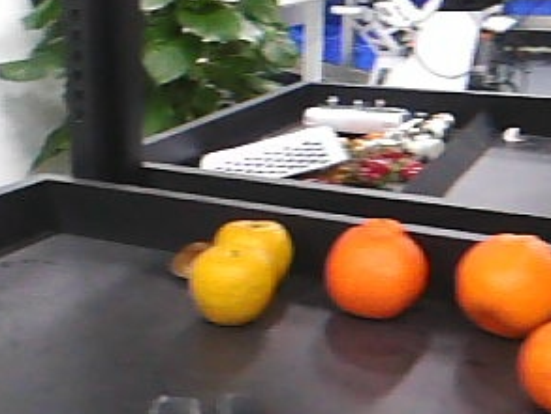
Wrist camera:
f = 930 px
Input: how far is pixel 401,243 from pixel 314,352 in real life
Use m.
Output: 0.14
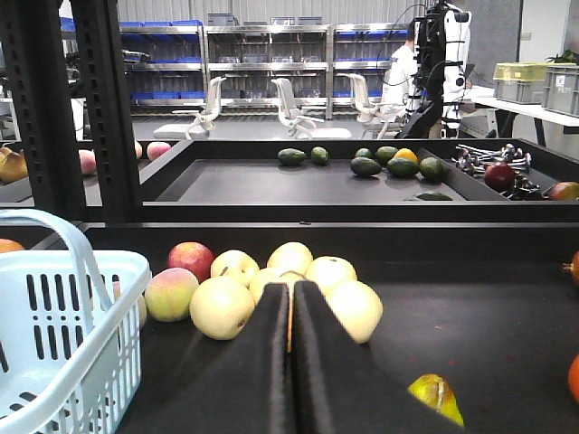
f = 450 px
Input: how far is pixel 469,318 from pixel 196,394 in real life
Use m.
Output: 0.65
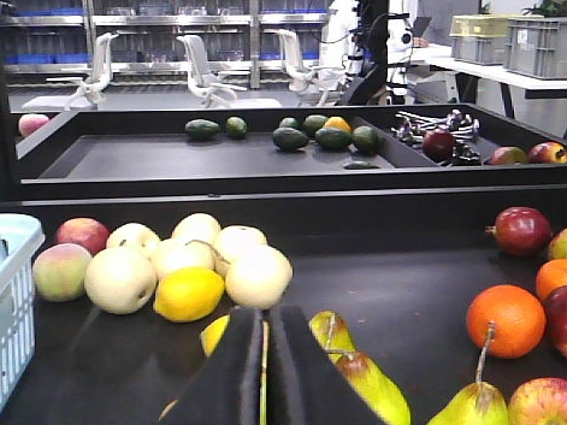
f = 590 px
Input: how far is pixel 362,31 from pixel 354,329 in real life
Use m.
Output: 2.23
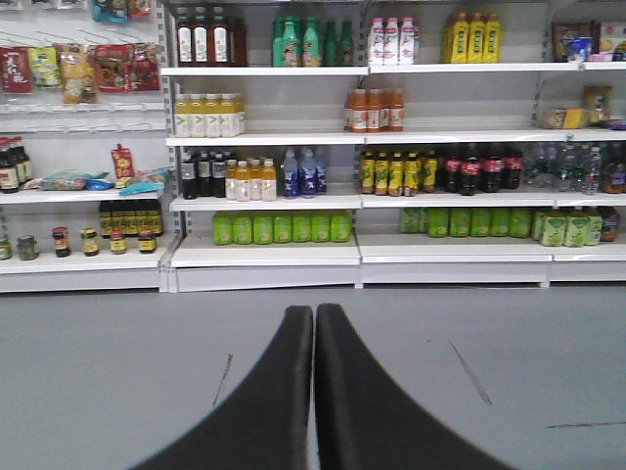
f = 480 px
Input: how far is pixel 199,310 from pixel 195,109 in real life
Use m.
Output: 0.88
